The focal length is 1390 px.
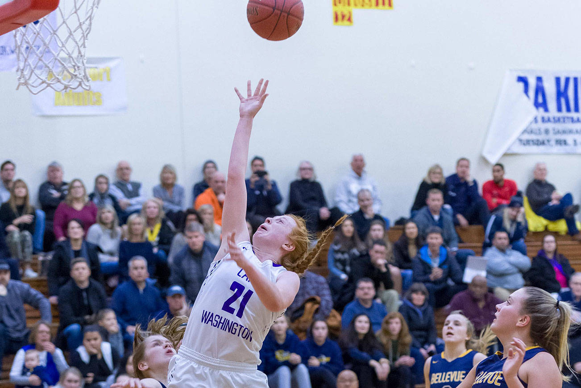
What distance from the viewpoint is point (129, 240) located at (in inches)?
621

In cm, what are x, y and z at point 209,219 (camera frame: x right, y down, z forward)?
(-97, 31, 1669)

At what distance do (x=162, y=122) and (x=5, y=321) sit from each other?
728 centimetres

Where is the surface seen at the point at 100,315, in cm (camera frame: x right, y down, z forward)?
(-188, 120, 1380)

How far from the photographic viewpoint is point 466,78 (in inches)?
919

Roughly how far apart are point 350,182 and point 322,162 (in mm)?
1316

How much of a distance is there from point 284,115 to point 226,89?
1122mm

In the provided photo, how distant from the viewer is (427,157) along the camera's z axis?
22844mm

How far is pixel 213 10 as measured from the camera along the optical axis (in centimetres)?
2123

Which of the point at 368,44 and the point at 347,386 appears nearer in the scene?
the point at 347,386

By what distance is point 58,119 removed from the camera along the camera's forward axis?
2009 cm

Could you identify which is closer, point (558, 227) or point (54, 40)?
point (54, 40)

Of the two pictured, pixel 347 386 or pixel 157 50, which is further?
pixel 157 50

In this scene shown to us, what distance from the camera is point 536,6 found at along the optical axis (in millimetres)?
23891

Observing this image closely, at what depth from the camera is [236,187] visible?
20.2ft

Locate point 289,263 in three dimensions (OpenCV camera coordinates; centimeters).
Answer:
(-1, 31, 629)

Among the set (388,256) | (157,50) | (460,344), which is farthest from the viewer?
(157,50)

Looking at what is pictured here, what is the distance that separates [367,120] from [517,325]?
16.5 m

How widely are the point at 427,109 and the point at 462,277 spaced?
6.27 m

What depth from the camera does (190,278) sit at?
49.8 ft

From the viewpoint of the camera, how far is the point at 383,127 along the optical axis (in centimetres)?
2264

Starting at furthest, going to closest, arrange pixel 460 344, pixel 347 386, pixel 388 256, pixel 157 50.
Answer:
pixel 157 50
pixel 388 256
pixel 347 386
pixel 460 344

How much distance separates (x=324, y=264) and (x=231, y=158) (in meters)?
12.4
